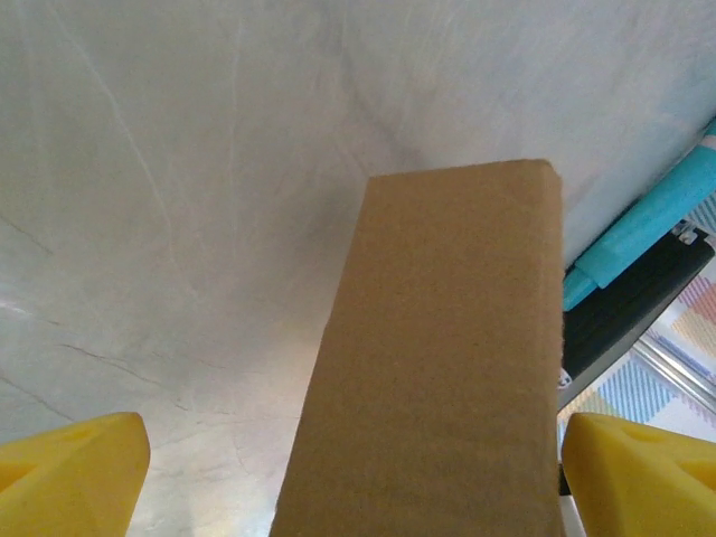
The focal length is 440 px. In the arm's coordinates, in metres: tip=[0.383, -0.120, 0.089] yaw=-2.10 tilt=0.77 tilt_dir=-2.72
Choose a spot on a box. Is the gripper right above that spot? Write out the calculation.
Box: pixel (448, 358)
Spot straight below the gripper: (210, 252)
Gap right in the image: about 0.020 m
Gap up in the image: about 0.017 m (as if seen from straight overhead; perspective puts the point's pixel below the landing spot)
Image right, in the arm's axes = (cos(yaw), sin(yaw)) = (cos(-2.10), sin(-2.10)) = (-0.505, -0.863)
Image up, in the arm's axes = (-sin(yaw), cos(yaw)) = (0.863, -0.505)
Move = gap right * image right + gap up * image up = 0.020 * (-0.505, -0.863) + 0.017 * (0.863, -0.505) = (0.005, -0.026) m
New position = tip + move = (0.383, -0.120) + (0.005, -0.026) = (0.388, -0.146) m
Length of the move = sqrt(0.005^2 + (-0.026)^2) = 0.026 m
Lined up (within 0.02 m)? 0.026 >= 0.02, so no
